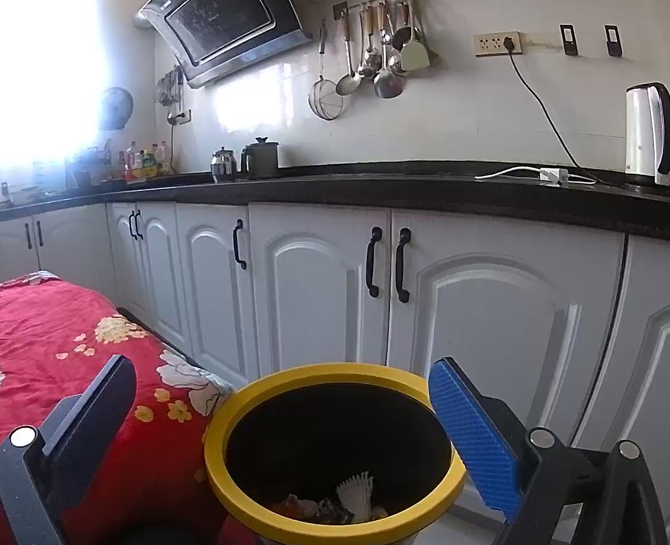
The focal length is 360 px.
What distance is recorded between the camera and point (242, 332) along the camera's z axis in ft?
3.261

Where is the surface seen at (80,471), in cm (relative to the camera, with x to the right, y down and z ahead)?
(-6.4, 5.4, 6.6)

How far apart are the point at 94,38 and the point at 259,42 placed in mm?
1511

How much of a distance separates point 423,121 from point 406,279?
0.703m

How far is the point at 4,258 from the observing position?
3.859 ft

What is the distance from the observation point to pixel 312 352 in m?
0.823

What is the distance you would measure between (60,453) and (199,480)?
28.3 centimetres

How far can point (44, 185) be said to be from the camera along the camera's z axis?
65.70 inches

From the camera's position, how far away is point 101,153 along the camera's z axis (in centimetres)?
189.2

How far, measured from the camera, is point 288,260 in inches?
31.70

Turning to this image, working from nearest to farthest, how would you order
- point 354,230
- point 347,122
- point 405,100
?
point 354,230, point 405,100, point 347,122

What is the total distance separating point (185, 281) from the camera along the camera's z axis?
115.9 centimetres

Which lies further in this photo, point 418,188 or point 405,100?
point 405,100

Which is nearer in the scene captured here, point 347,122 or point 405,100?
point 405,100

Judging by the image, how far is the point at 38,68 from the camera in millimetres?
1464

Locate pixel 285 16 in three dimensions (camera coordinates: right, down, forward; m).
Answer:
(-0.158, -0.997, 1.153)

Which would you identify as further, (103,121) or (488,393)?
(103,121)

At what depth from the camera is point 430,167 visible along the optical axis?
1.115m

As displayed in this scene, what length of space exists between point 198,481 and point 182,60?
2081 mm

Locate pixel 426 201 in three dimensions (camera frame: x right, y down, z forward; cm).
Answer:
(14.6, -10.9, 55.1)

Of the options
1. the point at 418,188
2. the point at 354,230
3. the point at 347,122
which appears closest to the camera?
the point at 418,188

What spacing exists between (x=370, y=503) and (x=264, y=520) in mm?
273

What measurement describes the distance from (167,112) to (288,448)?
233.1cm
